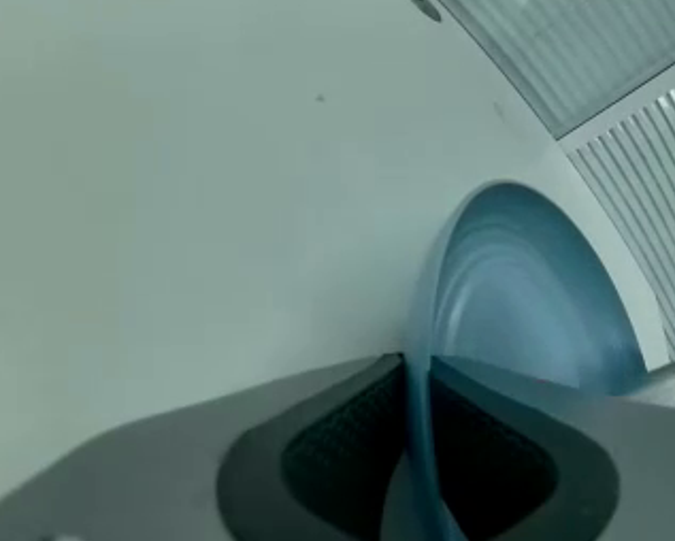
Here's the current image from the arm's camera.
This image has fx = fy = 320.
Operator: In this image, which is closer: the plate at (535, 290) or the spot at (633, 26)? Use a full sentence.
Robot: In the comparison between the plate at (535, 290) and the spot at (633, 26), the closer to the camera is the plate at (535, 290).
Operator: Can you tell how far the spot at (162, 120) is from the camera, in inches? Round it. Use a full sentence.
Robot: The camera is separated from the spot at (162, 120) by 4 in.
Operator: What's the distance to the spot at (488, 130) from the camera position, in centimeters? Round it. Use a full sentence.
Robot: From the lens, the spot at (488, 130) is about 26 cm away.
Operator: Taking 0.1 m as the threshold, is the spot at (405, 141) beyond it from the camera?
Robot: yes
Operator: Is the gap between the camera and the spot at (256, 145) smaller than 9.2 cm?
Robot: no
